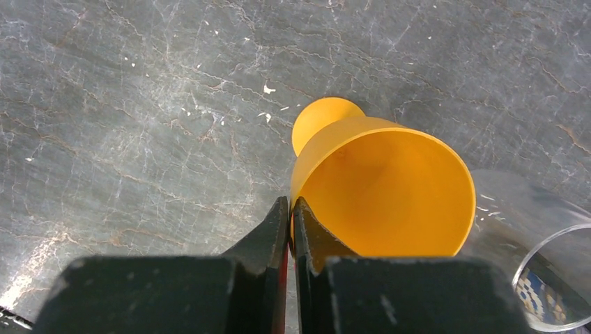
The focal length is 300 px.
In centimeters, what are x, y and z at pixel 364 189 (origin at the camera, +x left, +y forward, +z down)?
(-4.5, 19.3, 1.4)

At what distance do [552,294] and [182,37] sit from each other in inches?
16.46

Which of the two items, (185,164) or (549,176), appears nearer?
(185,164)

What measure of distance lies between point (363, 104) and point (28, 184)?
0.322 metres

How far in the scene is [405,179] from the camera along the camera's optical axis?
176 mm

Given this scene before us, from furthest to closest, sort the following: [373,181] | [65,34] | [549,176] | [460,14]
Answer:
[549,176], [460,14], [65,34], [373,181]

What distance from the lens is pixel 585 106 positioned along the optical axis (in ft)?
0.996

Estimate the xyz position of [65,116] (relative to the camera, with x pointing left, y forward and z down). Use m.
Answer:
(0.203, 0.265, -0.046)

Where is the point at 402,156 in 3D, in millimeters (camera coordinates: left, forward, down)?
(-64, 178, -7)

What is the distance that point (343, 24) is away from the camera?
0.863 ft

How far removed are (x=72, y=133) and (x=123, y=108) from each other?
0.175ft

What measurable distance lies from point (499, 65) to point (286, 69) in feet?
0.669

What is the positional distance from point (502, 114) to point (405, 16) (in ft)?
0.460

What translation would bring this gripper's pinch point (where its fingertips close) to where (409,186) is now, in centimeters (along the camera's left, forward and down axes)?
(-6.8, 2.3, -0.6)

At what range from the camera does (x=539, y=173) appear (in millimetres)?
321

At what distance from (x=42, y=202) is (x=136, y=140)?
0.366ft

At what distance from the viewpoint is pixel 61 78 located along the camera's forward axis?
256 millimetres

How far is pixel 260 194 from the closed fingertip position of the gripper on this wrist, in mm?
154

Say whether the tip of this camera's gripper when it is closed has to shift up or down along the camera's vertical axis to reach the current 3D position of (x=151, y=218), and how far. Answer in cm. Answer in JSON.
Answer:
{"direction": "down", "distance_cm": 3.4}

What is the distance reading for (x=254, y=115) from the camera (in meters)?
0.279

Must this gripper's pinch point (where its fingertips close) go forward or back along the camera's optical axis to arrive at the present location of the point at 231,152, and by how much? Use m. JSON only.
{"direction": "forward", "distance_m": 0.137}

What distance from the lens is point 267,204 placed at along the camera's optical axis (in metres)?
0.304

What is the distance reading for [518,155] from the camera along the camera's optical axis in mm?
313

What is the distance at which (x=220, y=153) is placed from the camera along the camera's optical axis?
286 millimetres

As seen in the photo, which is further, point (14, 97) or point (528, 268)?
point (528, 268)

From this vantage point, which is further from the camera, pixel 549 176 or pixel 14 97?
pixel 549 176

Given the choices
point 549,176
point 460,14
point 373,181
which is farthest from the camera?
point 549,176
